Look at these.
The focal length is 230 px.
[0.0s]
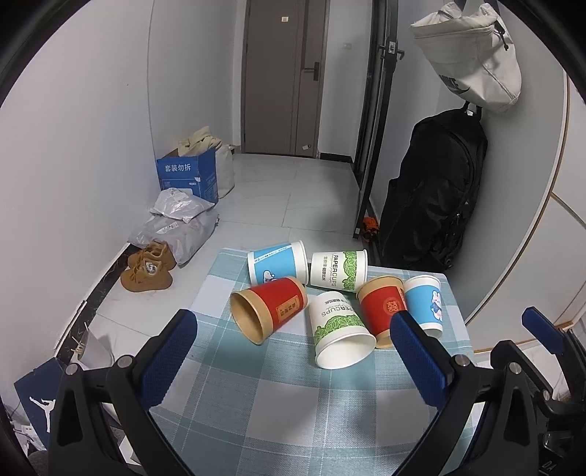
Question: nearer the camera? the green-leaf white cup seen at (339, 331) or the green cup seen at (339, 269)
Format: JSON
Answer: {"answer": "green-leaf white cup"}

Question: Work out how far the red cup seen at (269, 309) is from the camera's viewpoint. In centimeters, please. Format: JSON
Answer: {"answer_cm": 24.5}

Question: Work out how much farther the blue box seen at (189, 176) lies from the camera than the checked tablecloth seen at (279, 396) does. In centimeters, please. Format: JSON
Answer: {"answer_cm": 87.3}

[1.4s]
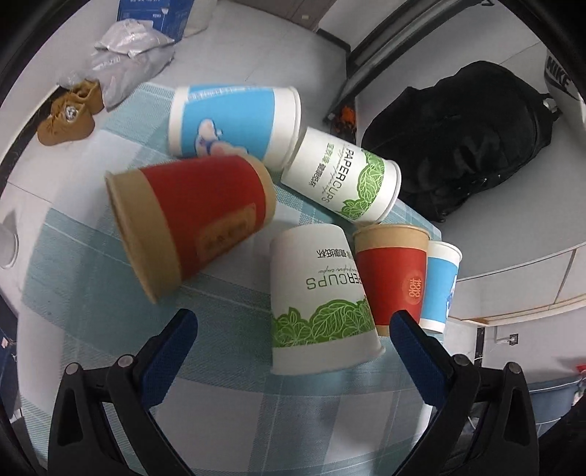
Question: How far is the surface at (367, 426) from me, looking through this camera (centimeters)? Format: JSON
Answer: {"answer_cm": 16.1}

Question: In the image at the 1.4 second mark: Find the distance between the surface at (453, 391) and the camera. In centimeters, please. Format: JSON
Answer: {"answer_cm": 4.7}

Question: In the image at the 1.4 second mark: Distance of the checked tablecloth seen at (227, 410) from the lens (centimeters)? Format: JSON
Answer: {"answer_cm": 11.8}

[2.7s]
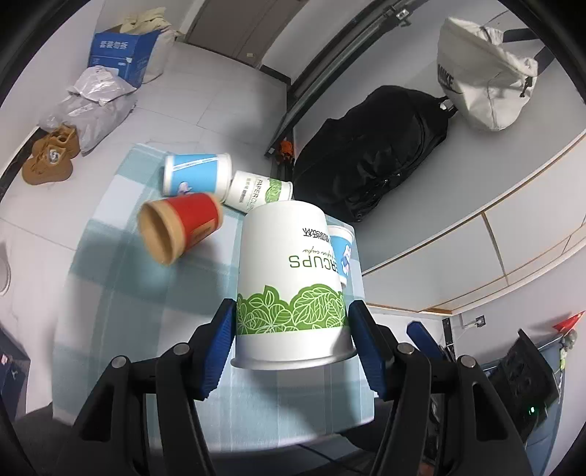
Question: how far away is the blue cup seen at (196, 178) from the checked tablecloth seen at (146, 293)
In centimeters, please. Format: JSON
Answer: {"answer_cm": 14.5}

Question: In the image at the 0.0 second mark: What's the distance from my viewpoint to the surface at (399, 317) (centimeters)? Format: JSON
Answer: {"answer_cm": 9.6}

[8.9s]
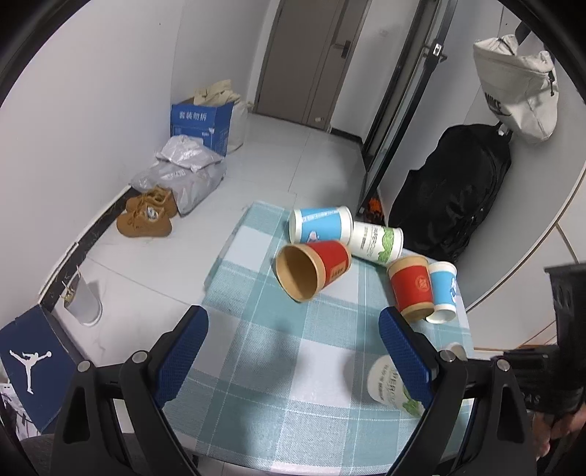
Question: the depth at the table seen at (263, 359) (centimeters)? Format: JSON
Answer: {"answer_cm": 22.0}

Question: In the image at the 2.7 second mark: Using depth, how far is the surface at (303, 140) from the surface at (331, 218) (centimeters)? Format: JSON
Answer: {"answer_cm": 83.5}

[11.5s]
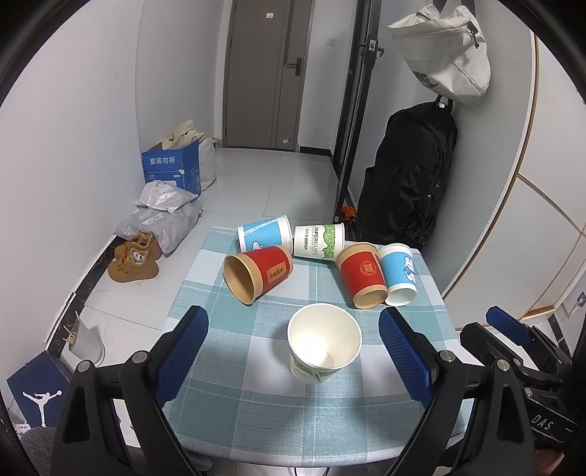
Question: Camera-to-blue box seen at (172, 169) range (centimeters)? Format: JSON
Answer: {"answer_cm": 106.7}

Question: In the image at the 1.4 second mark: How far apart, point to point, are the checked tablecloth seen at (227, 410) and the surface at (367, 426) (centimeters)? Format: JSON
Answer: {"answer_cm": 14.1}

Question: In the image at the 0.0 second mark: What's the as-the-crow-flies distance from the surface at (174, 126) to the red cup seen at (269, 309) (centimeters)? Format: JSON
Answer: {"answer_cm": 144.2}

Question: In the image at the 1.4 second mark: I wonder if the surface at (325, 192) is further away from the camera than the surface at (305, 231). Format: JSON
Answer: {"answer": true}

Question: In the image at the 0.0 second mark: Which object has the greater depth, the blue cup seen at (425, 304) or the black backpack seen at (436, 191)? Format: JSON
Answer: {"answer": "black backpack"}

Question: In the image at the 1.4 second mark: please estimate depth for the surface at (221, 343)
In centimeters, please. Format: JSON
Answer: {"answer_cm": 13.2}

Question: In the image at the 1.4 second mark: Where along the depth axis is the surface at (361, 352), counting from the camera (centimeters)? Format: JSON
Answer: {"answer_cm": 10.0}

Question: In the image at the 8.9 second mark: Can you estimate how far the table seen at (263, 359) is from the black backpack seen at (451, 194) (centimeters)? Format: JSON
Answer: {"answer_cm": 51.5}

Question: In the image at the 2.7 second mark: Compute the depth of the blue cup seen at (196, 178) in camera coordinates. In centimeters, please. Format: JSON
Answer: {"answer_cm": 24.5}

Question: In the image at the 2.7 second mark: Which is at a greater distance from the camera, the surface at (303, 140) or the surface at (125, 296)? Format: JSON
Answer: {"answer": "surface at (303, 140)"}

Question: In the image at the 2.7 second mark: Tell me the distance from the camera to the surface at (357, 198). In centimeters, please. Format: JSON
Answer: {"answer_cm": 52.1}

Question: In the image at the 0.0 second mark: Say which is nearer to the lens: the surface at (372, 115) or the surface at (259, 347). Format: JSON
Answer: {"answer": "surface at (259, 347)"}

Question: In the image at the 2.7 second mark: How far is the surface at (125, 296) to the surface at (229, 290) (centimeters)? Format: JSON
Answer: {"answer_cm": 12.4}

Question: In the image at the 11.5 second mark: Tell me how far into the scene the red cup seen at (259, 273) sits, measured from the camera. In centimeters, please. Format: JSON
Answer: {"answer_cm": 27.9}

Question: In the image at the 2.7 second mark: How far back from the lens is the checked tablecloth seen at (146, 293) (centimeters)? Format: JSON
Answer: {"answer_cm": 20.1}

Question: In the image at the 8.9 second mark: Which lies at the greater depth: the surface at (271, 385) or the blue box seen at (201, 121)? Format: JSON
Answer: {"answer": "blue box seen at (201, 121)"}

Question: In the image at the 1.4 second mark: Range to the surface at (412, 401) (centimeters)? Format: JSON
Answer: {"answer_cm": 19.5}

